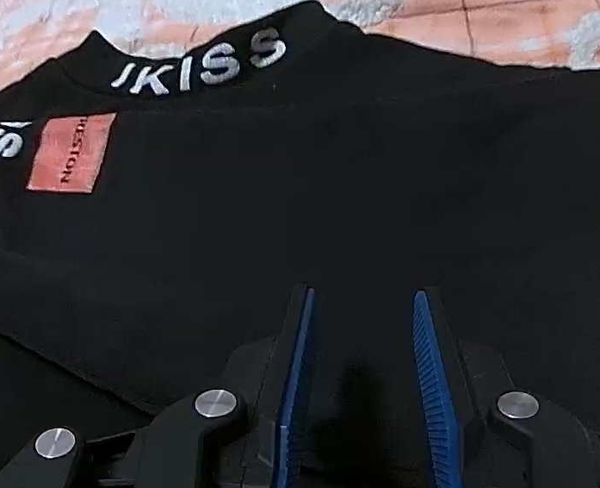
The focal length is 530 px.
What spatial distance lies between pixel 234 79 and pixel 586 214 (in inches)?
6.41

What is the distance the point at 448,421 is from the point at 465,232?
98mm

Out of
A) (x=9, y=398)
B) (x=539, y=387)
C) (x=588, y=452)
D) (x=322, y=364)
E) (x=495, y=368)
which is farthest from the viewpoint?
(x=9, y=398)

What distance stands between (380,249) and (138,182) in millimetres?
108

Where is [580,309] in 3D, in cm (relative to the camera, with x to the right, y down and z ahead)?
(8.2, 2.1, 14.0)

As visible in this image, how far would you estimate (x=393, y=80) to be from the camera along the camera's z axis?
0.691 feet

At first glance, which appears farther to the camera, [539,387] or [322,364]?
[322,364]

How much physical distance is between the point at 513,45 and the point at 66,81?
23.7 centimetres

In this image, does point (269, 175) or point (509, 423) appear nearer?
point (509, 423)

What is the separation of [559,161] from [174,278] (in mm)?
142

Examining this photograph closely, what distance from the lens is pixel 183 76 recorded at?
0.797 feet

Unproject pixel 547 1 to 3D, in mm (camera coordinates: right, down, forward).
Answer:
(131, -128, 238)

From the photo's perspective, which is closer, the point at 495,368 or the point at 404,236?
the point at 495,368

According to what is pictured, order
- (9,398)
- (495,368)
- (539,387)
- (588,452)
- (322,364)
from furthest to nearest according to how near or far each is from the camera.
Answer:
(9,398) > (322,364) > (539,387) > (495,368) > (588,452)

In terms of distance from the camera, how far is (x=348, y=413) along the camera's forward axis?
147 mm

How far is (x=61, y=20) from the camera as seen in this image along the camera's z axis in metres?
0.356

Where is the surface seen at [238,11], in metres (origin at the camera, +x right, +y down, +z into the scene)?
(-0.040, -0.139, 0.297)

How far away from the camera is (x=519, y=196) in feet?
0.544

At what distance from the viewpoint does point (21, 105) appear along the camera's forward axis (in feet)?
0.864

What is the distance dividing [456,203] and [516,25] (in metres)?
0.123

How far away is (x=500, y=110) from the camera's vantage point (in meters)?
0.183

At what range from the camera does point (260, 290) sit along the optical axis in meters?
0.176

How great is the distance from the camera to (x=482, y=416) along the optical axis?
0.258 ft
